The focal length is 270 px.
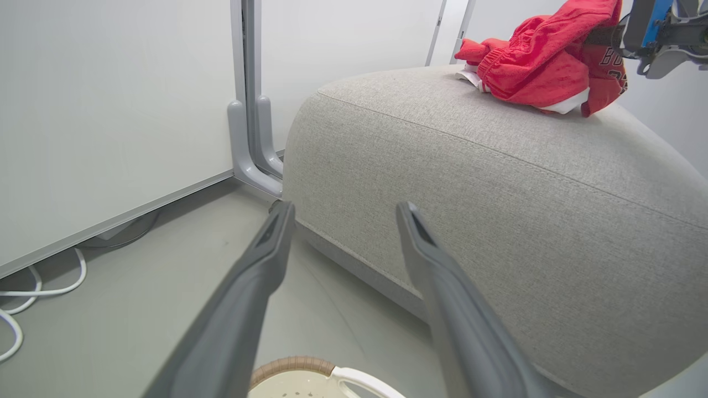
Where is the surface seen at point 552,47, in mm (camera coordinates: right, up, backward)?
(220, 160, -290)

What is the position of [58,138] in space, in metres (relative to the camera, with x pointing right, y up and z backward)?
(-0.422, 0.076, -0.360)

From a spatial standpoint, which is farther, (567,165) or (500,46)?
(500,46)

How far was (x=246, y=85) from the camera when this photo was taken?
0.62m

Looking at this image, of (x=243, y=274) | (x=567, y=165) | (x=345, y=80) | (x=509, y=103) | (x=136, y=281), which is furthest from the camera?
(x=136, y=281)

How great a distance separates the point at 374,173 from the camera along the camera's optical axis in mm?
345

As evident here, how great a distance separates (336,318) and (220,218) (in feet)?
1.18

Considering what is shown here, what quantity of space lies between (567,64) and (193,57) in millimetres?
575

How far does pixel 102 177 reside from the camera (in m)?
0.43

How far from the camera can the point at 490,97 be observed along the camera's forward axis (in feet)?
1.19

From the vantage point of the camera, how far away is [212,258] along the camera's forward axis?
0.53 meters

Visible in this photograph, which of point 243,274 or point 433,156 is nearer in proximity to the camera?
point 243,274

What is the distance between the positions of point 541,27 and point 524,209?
0.22 meters

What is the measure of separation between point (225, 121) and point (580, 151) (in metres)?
0.62

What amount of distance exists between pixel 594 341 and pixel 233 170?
0.71 m

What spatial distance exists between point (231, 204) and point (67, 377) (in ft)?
1.35

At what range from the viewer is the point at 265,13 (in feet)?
1.85

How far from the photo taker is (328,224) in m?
0.43

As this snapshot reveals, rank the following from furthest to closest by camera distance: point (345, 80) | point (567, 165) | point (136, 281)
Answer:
point (136, 281) → point (345, 80) → point (567, 165)

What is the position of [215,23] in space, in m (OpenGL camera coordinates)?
(-0.256, 0.311, -0.485)

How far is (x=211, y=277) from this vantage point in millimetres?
494

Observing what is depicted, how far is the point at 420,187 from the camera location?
0.32 m

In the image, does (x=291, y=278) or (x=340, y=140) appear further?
(x=291, y=278)
